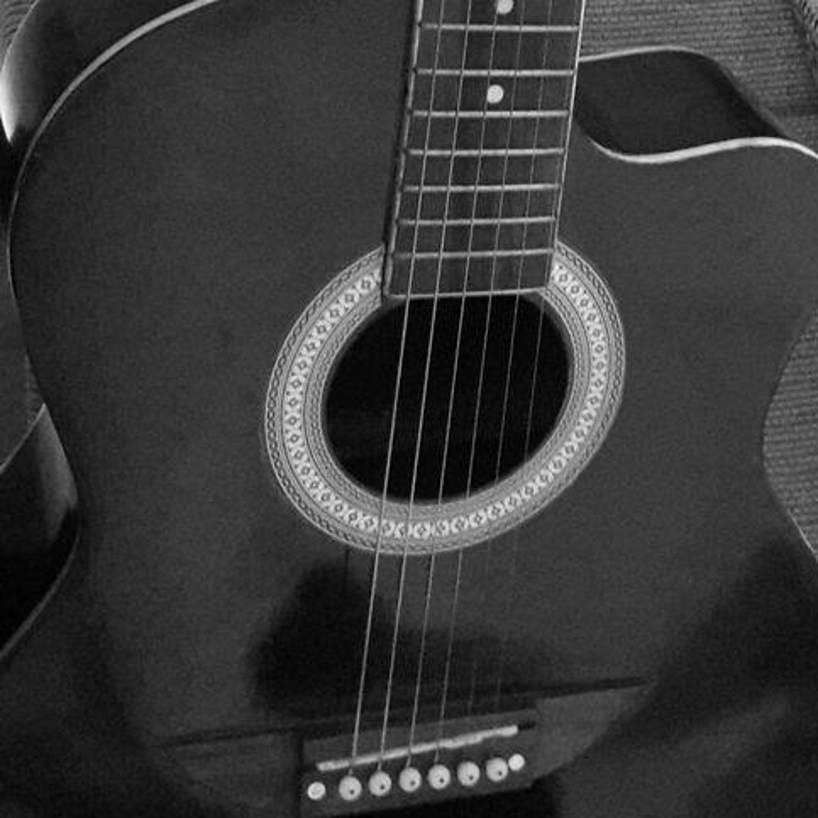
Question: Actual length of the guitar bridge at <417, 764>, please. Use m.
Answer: It comes to about 0.092 m.

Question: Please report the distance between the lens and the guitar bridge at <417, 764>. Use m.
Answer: Somewhere near 1.105 m.

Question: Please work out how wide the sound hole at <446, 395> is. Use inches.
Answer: Probably around 3.9 in.

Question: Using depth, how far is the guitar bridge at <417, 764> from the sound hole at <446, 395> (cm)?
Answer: roughly 14.8 cm

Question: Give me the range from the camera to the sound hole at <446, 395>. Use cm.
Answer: 108.7 cm from the camera.

